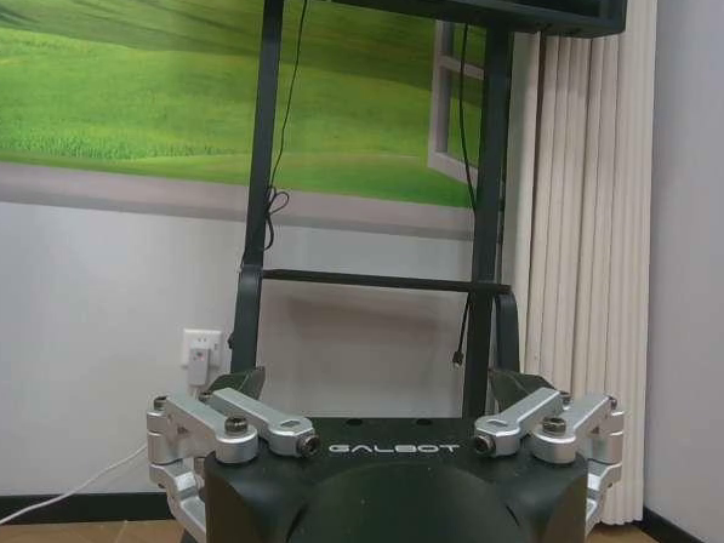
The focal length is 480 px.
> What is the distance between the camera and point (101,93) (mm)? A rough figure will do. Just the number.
1033
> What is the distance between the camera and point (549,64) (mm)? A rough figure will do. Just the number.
1127
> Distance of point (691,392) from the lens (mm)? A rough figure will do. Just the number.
1089
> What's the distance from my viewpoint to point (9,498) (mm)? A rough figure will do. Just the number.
999
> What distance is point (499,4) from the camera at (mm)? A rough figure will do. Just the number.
963
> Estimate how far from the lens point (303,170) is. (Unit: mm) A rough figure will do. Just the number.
1136
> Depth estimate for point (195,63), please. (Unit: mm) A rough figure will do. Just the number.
1076
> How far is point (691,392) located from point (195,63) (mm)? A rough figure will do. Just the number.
1367
